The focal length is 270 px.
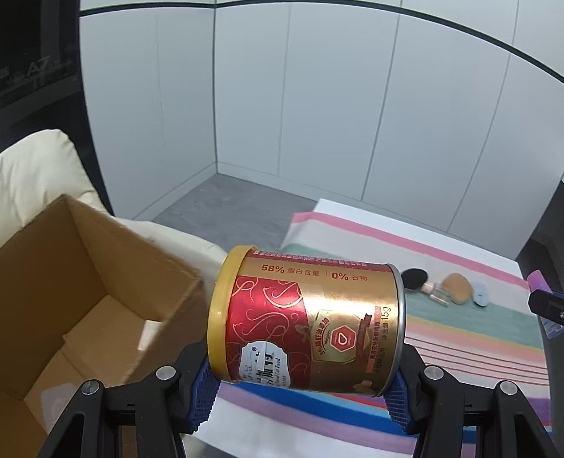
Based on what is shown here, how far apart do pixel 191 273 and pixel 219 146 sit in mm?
1457

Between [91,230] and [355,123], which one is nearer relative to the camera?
[91,230]

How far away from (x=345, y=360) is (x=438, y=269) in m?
0.489

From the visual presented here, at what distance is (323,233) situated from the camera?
53.3 centimetres

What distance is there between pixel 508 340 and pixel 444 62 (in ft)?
3.278

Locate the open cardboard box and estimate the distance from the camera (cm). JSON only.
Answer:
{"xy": [77, 306], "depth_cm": 35.3}

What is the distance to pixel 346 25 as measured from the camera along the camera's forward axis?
87.9 centimetres

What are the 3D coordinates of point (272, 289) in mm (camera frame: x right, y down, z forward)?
(-3, 19, 83)

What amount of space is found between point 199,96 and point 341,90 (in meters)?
0.724

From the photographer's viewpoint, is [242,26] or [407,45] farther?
[242,26]

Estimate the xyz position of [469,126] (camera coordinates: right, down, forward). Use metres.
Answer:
(0.757, -0.441, 0.873)

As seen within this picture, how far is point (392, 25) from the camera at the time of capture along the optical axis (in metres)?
0.793

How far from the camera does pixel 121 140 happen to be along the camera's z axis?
95.0cm

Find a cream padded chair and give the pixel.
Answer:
(10, 171)

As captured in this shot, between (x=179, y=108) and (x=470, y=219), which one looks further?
(x=179, y=108)

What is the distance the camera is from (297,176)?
4.672 feet

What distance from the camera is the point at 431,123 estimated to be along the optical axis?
957 mm

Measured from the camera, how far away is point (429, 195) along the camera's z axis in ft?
3.729

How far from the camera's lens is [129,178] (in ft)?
3.503
